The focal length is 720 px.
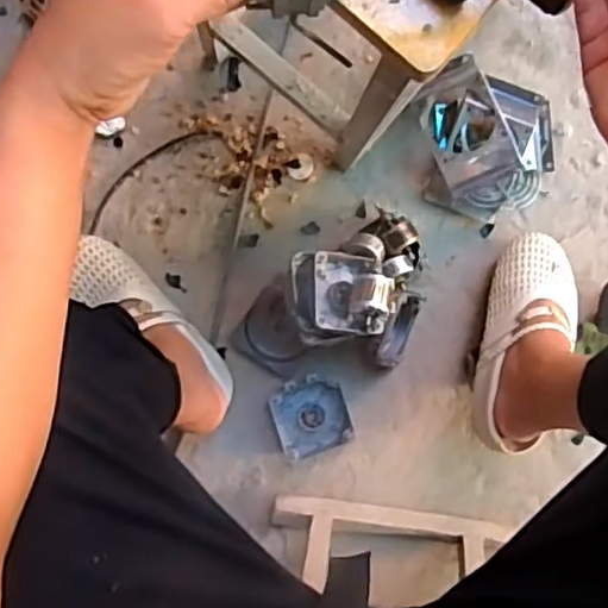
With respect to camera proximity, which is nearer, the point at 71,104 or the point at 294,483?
the point at 71,104

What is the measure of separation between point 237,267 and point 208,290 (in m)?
0.043

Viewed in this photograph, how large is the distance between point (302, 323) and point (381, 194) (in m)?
0.202

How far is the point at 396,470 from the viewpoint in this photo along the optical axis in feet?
2.846

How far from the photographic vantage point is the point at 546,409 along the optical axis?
69.6cm

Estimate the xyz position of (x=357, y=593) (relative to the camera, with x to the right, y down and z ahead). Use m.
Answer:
(0.039, 0.196, 0.506)

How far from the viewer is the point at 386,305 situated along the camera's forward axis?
742mm

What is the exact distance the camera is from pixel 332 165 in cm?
84.8

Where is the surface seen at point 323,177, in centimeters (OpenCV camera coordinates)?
(2.4, -15.1, 84.9)

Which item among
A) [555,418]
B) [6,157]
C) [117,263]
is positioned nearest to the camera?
[6,157]

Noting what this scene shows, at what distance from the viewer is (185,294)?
0.864 meters

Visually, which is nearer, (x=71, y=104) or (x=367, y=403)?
(x=71, y=104)

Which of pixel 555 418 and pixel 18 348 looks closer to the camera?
pixel 18 348

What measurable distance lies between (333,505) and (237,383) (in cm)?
17.7

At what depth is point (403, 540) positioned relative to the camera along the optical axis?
86.8cm

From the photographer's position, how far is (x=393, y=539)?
0.867m

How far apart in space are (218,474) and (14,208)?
1.965 feet

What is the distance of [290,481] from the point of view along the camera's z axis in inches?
34.01

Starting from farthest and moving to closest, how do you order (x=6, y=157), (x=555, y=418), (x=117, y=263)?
1. (x=117, y=263)
2. (x=555, y=418)
3. (x=6, y=157)

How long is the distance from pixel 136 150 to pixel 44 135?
0.545 metres

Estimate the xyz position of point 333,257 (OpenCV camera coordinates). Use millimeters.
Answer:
(34, -51, 780)

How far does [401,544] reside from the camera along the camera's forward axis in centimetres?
86.7

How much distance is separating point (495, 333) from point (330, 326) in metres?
0.190
